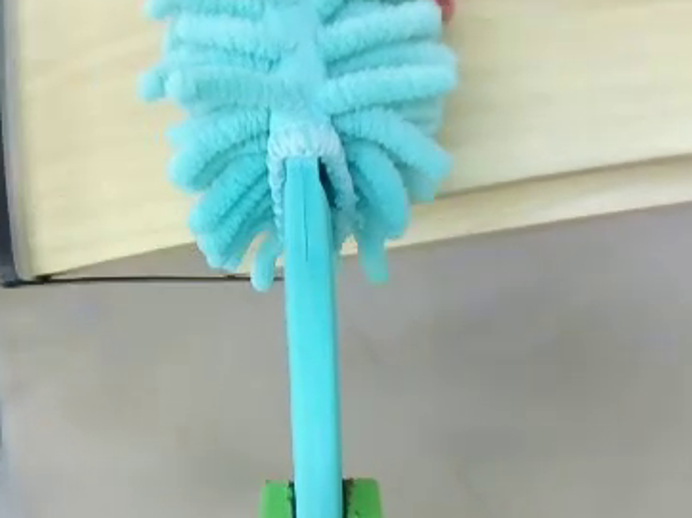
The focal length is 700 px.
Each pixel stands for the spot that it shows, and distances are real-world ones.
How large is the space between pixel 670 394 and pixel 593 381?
6.3 cm

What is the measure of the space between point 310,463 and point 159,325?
569mm

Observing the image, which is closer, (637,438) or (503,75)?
(503,75)

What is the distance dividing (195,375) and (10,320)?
26.8 centimetres

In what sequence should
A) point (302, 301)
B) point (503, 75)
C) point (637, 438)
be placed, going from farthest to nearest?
1. point (637, 438)
2. point (503, 75)
3. point (302, 301)

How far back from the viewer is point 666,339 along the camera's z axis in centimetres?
49.8

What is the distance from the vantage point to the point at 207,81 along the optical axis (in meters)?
0.131

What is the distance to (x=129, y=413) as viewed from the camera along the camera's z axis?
2.235 ft

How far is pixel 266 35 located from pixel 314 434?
7.8 centimetres

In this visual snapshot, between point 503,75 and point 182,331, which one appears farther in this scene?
point 182,331

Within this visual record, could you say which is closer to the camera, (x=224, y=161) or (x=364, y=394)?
(x=224, y=161)

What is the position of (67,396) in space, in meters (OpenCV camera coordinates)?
(-0.304, 0.149, 0.713)

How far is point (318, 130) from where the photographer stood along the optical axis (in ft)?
0.426

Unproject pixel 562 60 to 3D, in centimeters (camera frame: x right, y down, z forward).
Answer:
(7.2, -6.6, 21.8)

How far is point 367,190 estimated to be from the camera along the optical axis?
0.460 ft

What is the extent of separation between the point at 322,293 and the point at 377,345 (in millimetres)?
460

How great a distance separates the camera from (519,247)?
21.39 inches

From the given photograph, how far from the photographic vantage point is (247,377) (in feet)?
2.066

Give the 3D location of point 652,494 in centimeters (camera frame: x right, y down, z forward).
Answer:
(24.7, 17.8, 49.5)

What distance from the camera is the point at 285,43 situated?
0.437 feet

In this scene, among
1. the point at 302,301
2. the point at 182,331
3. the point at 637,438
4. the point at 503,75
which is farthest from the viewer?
the point at 182,331

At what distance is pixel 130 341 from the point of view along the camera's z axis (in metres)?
0.679

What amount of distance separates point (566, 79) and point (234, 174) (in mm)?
131
